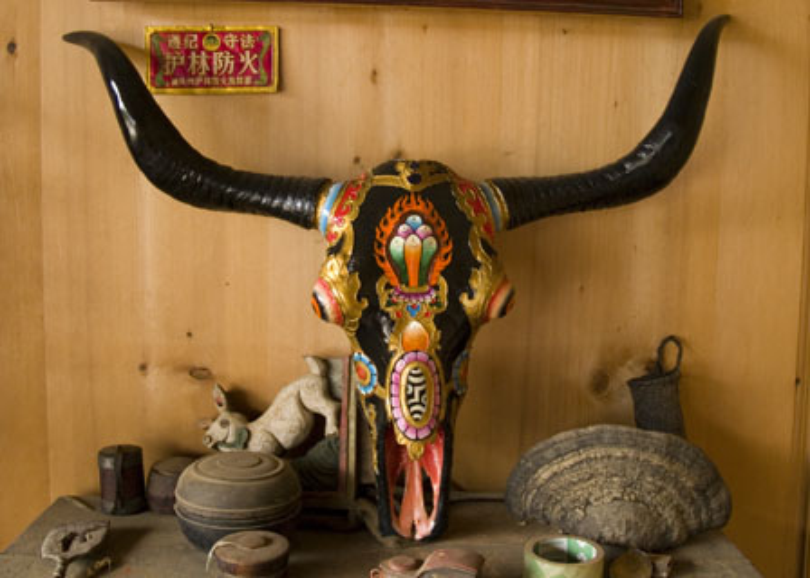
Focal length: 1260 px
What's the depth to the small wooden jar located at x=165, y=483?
In this image, the depth of the small wooden jar located at x=165, y=483 is roughly 5.7 feet.
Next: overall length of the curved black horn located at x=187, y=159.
The longest visible dimension of the curved black horn located at x=187, y=159 is 1.3 feet.
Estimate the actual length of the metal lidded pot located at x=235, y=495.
The longest measurement of the metal lidded pot located at x=235, y=495 is around 0.5 feet.
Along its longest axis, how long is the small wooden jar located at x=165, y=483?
End to end, the small wooden jar located at x=165, y=483 spans about 0.3 feet.
